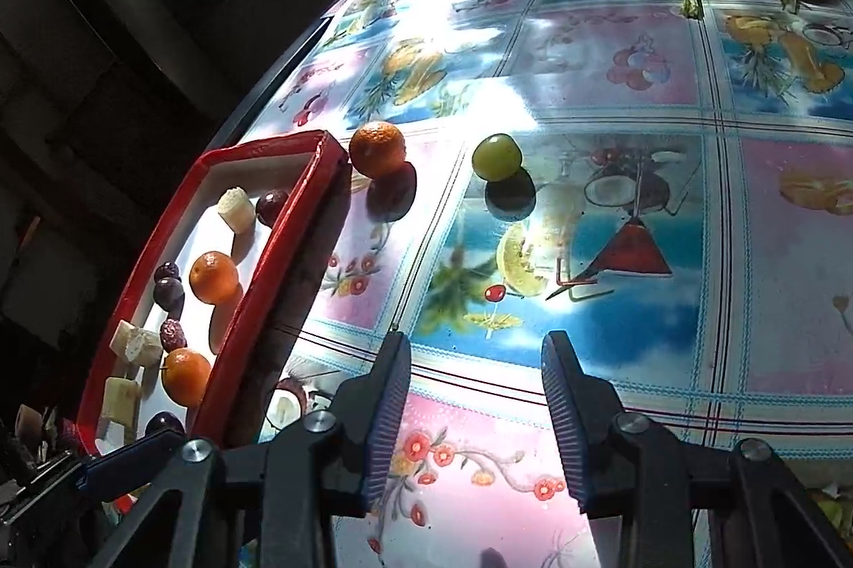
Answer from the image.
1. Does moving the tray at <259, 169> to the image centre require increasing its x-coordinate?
yes
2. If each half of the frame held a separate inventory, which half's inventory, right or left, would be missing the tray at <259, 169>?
right
